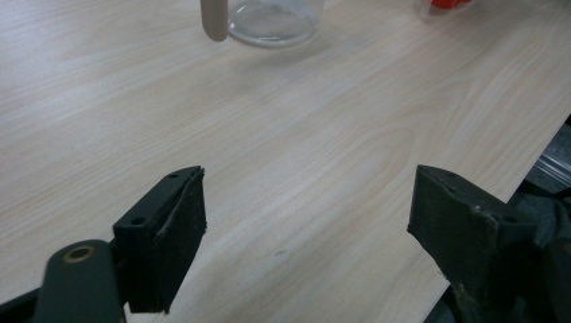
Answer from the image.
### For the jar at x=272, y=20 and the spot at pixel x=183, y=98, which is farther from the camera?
the jar at x=272, y=20

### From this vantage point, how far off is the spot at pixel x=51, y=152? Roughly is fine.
145 millimetres

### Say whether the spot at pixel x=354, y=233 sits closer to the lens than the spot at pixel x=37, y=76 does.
yes

